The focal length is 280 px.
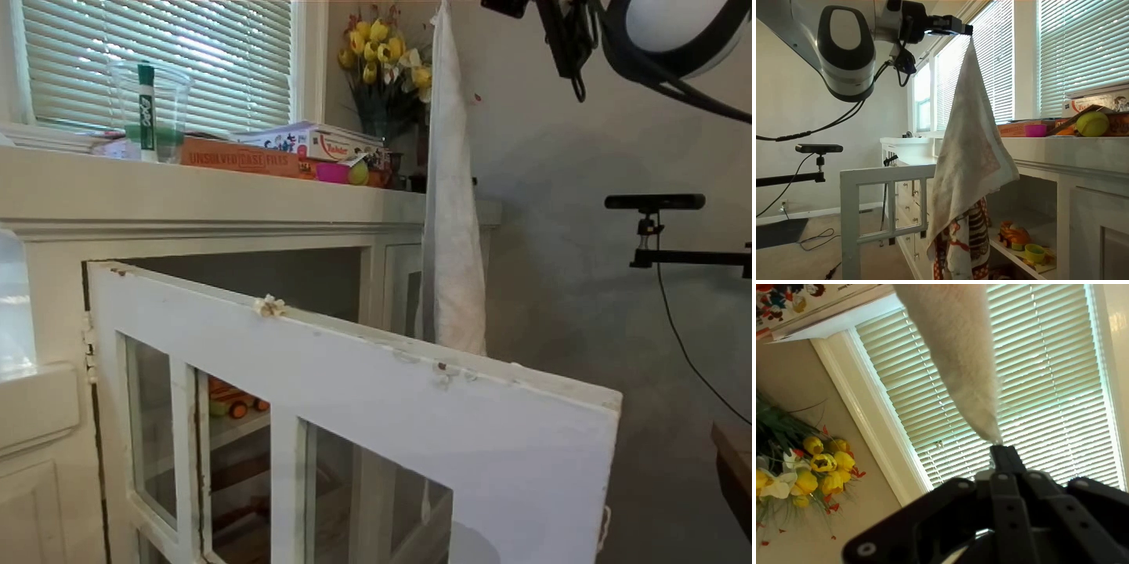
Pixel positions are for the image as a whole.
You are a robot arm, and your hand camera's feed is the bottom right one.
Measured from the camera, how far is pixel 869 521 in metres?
0.93

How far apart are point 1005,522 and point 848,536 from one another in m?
0.97

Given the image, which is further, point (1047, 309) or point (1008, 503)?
point (1047, 309)

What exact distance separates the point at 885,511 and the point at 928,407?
1.222 feet

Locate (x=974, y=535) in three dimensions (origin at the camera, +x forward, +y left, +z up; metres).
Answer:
(0.123, -0.014, -0.049)

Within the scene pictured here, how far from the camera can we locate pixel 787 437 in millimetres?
733

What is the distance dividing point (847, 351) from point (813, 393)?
0.16 m

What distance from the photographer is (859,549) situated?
8.5cm

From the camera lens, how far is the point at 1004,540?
0.261 ft

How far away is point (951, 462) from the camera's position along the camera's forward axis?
2.875 ft

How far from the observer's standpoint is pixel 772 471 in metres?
0.68

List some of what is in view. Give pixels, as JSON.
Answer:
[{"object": "towel", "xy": [962, 341]}]

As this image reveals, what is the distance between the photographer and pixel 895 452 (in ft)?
2.68

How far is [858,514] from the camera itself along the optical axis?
91.3 centimetres

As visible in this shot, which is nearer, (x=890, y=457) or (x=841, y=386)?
(x=841, y=386)

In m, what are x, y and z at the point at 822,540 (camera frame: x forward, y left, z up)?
(0.923, 0.382, -0.372)

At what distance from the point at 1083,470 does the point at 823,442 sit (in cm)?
79.7

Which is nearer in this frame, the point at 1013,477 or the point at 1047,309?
the point at 1013,477
